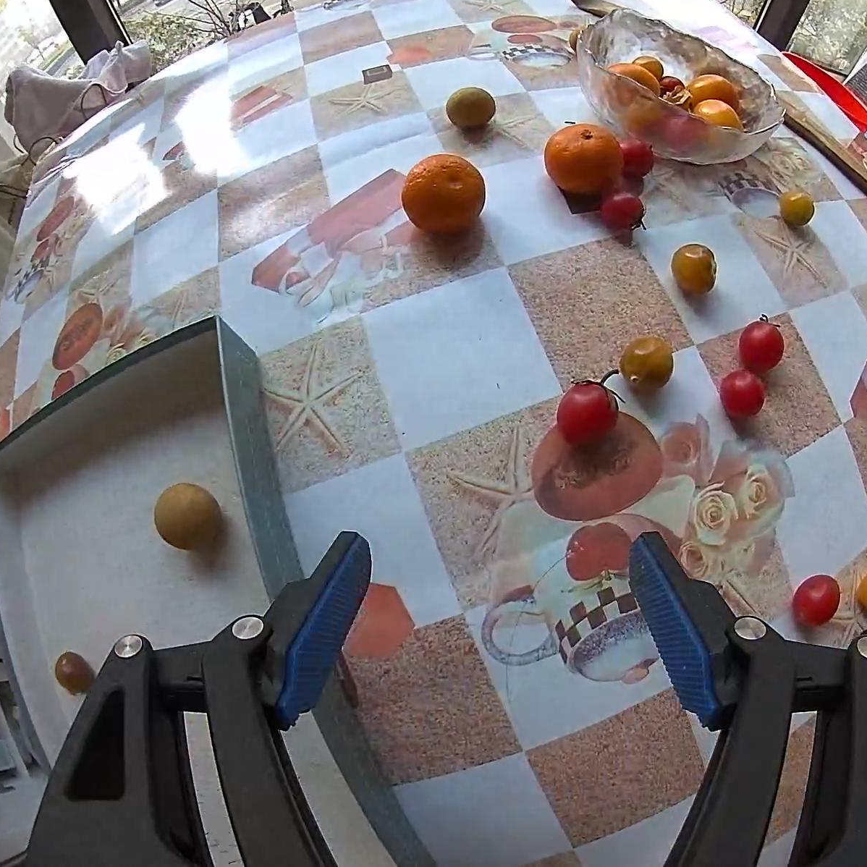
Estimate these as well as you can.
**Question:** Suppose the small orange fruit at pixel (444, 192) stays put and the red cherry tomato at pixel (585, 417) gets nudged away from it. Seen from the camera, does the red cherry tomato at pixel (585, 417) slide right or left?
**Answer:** right

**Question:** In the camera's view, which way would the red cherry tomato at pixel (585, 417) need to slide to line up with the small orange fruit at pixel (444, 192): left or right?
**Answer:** left

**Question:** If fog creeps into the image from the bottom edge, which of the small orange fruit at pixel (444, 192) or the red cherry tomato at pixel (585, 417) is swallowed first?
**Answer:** the red cherry tomato

